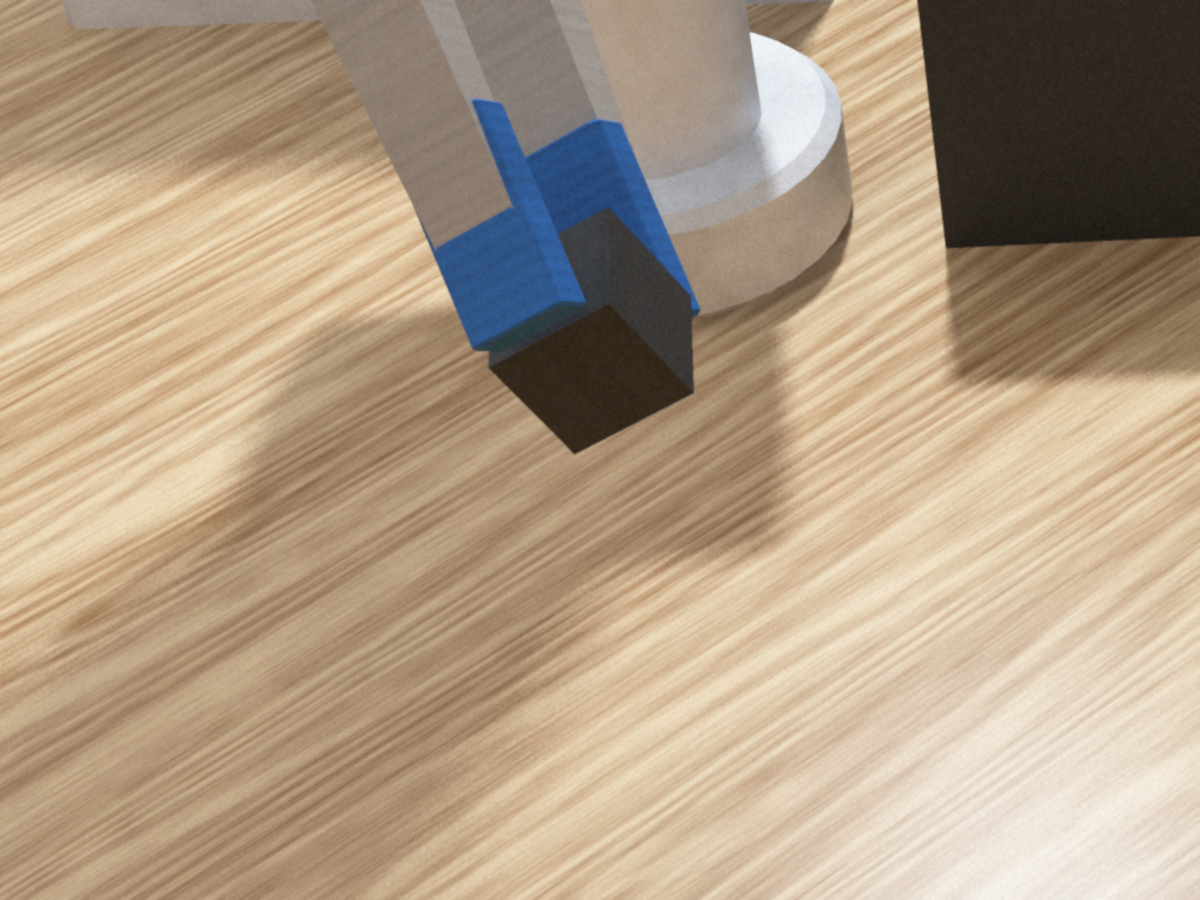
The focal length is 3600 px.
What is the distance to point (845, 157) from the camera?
0.977 metres

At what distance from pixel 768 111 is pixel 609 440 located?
0.109m

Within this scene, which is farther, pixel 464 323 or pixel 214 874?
pixel 214 874

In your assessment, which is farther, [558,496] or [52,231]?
[52,231]

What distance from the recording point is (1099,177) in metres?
0.949

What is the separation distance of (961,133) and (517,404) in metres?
0.137

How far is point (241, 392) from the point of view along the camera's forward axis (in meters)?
0.968

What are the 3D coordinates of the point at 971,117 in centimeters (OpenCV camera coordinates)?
(9.7, -8.7, 94.3)

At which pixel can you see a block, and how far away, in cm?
(606, 341), 54.3 cm

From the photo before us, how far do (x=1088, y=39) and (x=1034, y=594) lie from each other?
157mm

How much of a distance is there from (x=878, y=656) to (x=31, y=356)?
0.917ft

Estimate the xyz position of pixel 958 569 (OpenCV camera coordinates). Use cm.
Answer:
(8.6, 2.9, 86.5)

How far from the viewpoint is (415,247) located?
3.312ft

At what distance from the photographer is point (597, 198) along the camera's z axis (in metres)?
0.574

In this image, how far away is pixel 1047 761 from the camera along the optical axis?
809 mm

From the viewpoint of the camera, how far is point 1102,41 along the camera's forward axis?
92.3cm

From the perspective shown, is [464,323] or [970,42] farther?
[970,42]

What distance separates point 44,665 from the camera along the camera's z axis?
890 mm
